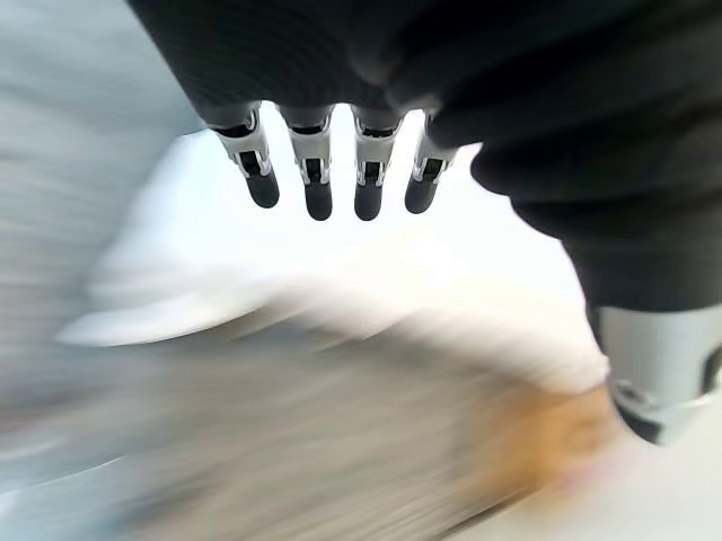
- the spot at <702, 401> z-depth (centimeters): 16
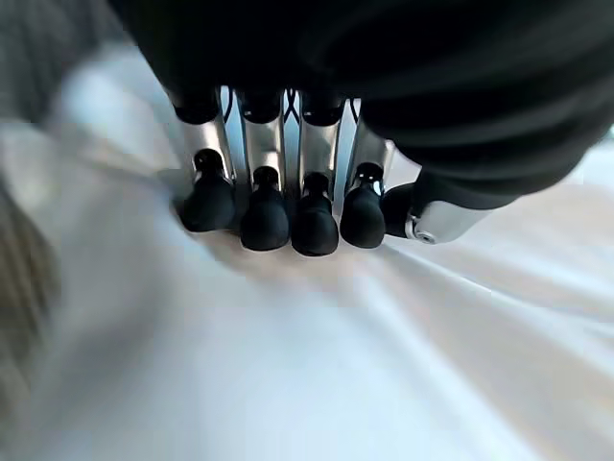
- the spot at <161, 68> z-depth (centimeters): 9
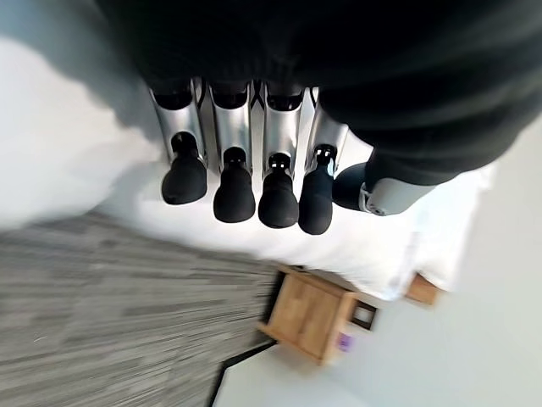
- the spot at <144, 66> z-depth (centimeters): 8
